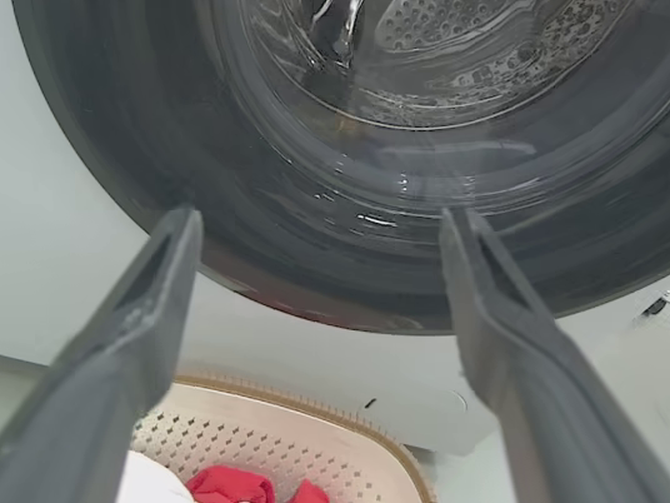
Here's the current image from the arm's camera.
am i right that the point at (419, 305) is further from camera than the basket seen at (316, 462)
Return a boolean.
False
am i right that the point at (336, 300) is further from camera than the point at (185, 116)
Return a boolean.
True
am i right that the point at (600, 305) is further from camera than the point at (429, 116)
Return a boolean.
True
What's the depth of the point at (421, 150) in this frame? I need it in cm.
Around 42.7 cm.
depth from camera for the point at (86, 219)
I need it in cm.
Around 42.4 cm.
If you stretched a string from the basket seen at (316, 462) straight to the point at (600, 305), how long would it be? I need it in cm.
Around 27.6 cm.
